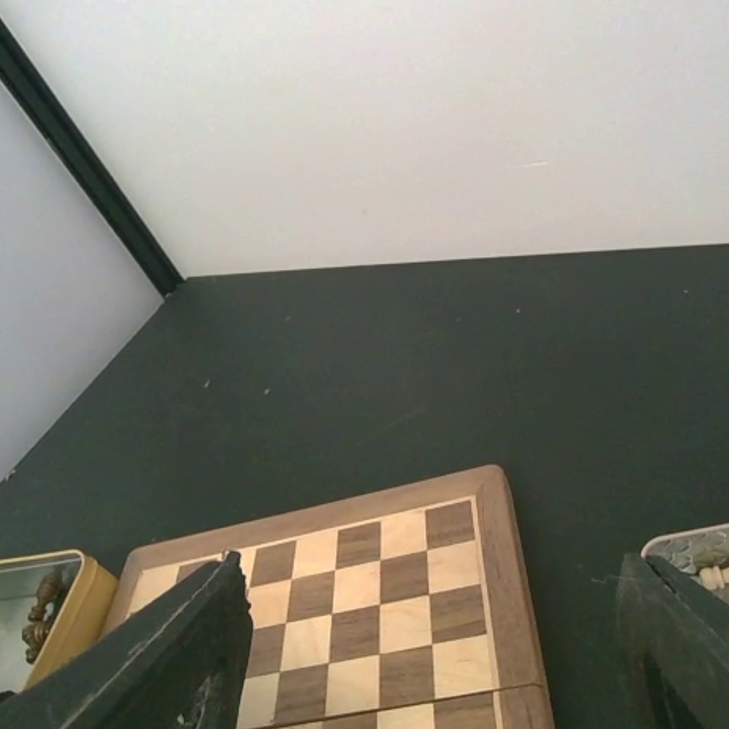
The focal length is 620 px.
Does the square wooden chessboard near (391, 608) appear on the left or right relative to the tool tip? Left, I think.
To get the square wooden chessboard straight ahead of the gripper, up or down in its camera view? Down, as the camera sees it.
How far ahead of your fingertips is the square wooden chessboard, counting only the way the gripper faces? Around 19.0 centimetres to go.
